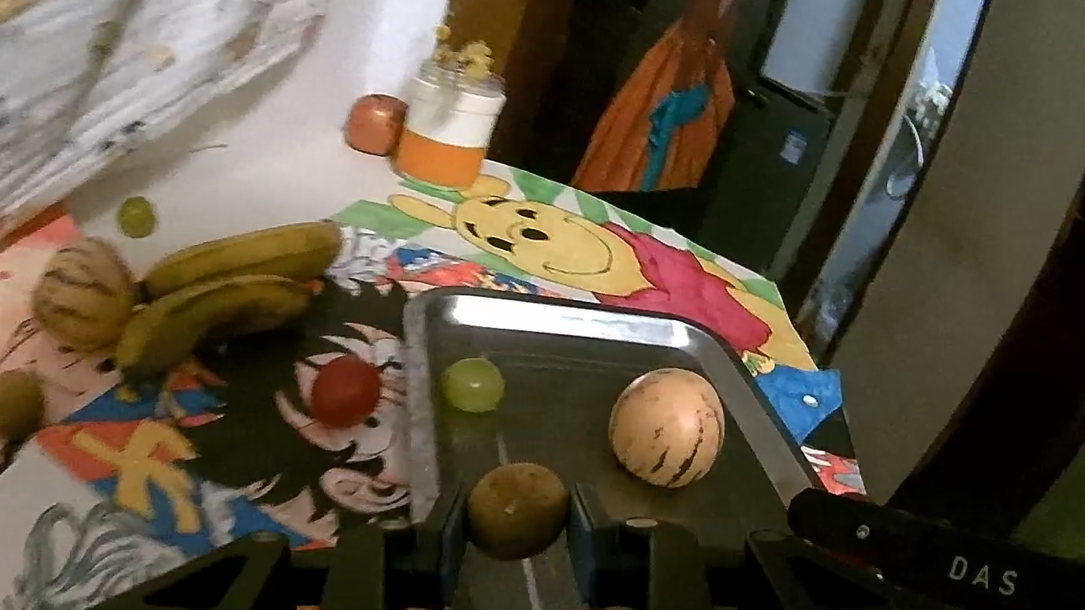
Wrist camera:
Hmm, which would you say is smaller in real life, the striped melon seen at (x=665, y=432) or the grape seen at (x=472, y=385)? The grape
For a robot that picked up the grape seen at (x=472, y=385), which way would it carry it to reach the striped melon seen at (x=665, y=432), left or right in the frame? Right
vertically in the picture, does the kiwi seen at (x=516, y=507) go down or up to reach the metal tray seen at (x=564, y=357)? Up
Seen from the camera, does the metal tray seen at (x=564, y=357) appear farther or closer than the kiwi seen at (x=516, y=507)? Farther
